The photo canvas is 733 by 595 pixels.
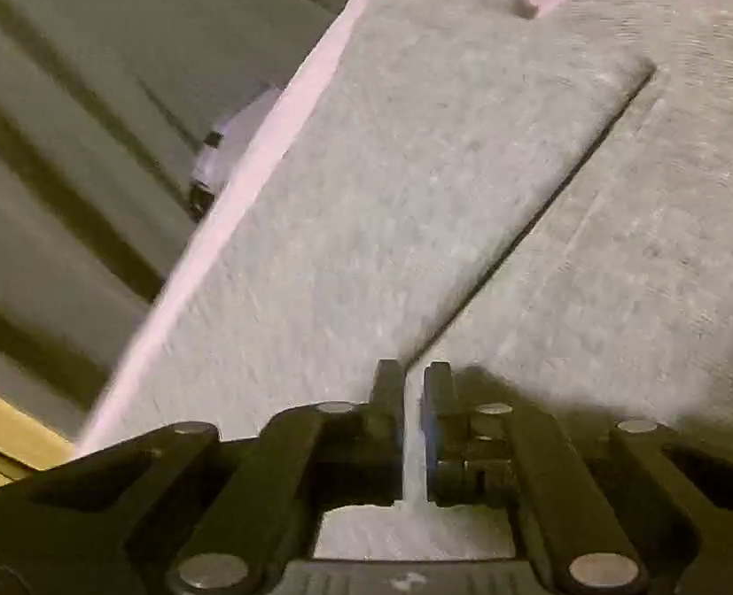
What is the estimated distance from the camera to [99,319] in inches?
47.62

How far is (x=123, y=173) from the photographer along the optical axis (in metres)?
1.225

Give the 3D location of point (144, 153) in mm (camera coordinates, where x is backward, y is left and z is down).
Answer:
(-1245, 438, -273)

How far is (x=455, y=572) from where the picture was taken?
62 mm

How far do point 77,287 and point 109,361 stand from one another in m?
0.154

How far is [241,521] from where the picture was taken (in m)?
0.071

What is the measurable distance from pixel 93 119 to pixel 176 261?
326 millimetres

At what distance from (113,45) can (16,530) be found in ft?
4.242

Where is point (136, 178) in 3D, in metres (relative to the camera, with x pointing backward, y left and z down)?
(-1.239, 0.450, -0.224)

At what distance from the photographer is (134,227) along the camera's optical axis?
1.249 m

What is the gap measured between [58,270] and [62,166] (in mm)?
192

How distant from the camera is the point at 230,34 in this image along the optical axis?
1291mm

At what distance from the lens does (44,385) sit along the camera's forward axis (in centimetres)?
113.6

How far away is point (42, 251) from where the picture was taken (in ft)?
3.734

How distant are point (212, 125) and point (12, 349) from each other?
59.4 cm

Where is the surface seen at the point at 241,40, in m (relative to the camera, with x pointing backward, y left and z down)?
(-1.304, 0.266, -0.526)

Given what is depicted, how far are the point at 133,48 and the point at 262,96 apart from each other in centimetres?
29.5

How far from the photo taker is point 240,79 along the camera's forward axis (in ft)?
4.348
